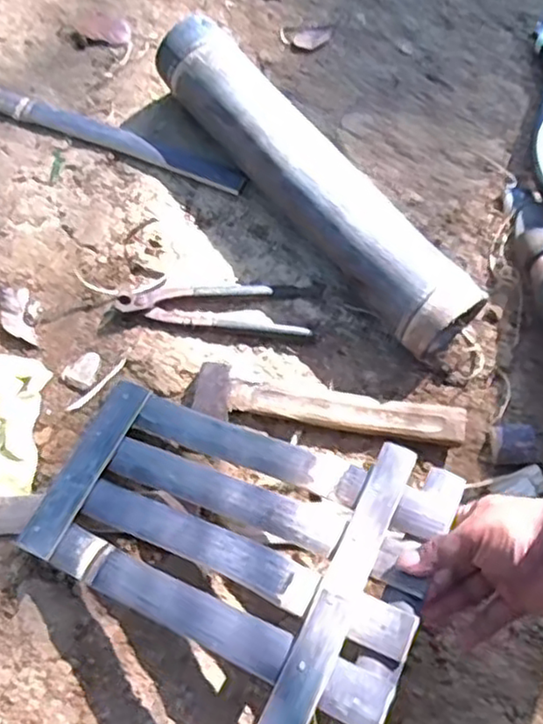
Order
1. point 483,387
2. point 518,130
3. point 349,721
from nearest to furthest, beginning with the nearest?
point 349,721
point 483,387
point 518,130

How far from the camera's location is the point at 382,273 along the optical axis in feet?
2.18

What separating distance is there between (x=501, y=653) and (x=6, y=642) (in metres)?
0.44

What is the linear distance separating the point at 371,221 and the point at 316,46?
0.34 m

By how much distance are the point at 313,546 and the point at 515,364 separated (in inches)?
12.25

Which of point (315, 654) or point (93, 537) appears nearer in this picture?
point (315, 654)

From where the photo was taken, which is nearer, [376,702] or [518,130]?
[376,702]

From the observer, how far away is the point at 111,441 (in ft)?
2.17

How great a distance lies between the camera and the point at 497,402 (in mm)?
704

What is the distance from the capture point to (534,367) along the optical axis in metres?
0.71

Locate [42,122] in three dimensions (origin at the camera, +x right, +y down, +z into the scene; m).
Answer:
(-0.277, -0.290, 0.813)

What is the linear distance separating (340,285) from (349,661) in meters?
0.39

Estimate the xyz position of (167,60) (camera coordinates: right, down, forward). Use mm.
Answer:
(-122, -355, 782)

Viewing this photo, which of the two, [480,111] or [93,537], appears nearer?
[93,537]

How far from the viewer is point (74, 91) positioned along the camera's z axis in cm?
84.6

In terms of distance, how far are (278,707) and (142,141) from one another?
614mm

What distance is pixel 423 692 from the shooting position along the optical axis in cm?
61.1

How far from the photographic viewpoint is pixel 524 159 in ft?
2.66

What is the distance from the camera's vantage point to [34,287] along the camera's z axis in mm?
743

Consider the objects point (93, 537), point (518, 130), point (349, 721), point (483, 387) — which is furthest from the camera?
point (518, 130)

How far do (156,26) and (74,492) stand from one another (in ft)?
2.05

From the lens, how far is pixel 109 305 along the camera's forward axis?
29.10 inches

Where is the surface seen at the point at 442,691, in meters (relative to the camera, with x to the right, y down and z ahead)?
(0.151, 0.288, 0.610)
